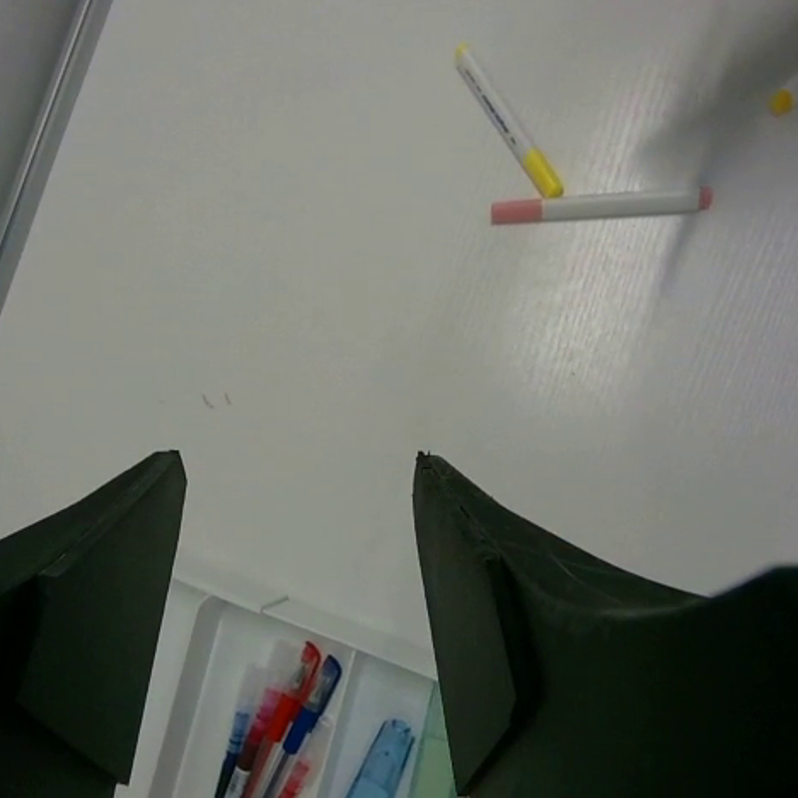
**Question:** how far is the pink-capped pen seen at (601, 203) off the gripper centerline, left or right (inches)? No need to be exact. Answer in JSON. Positive means right.
**Answer:** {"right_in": 7}

**Question:** Which of the tray seen at (265, 606) and the yellow-capped pen seen at (507, 120) sits nearer to my fingertips? Answer in JSON.
**Answer:** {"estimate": "tray"}

**Question:** Looking at this photo, what's the depth of the pink-capped pen seen at (601, 203) (inches)? No need to be exact. Answer in JSON.
**Answer:** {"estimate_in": 16}

